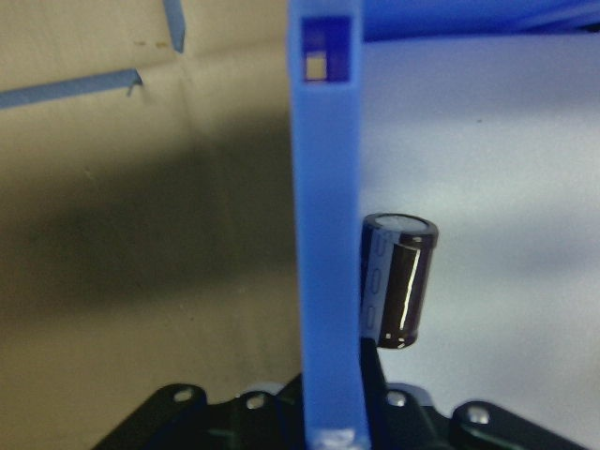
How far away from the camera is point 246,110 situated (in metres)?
0.263

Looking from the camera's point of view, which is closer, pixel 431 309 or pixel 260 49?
pixel 260 49

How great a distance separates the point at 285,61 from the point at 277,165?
62 mm

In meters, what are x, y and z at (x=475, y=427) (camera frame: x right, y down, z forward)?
(0.039, 0.046, 0.099)

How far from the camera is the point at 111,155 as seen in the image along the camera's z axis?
0.869 ft

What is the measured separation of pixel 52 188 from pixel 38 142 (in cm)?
2.8

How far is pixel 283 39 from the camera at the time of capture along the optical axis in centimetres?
25.3

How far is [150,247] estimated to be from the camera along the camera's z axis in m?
0.278

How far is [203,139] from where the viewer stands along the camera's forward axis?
26.5 cm

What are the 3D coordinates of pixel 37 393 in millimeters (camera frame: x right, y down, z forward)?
(-182, 115, 296)

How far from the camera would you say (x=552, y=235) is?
0.908 ft

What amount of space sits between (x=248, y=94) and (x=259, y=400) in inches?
7.65

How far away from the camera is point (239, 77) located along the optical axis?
0.259 m

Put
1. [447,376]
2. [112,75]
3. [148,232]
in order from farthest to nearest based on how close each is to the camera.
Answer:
[447,376] > [148,232] > [112,75]

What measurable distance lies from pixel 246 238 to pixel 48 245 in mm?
125

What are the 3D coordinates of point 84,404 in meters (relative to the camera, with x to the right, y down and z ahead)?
(-0.152, 0.124, 0.300)

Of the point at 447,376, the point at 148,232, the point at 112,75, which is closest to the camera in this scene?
the point at 112,75

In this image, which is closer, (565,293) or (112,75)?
(112,75)

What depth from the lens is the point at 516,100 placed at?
0.236 m

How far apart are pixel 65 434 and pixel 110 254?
13.8 centimetres

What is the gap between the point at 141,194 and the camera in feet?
0.888

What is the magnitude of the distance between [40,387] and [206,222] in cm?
16.4
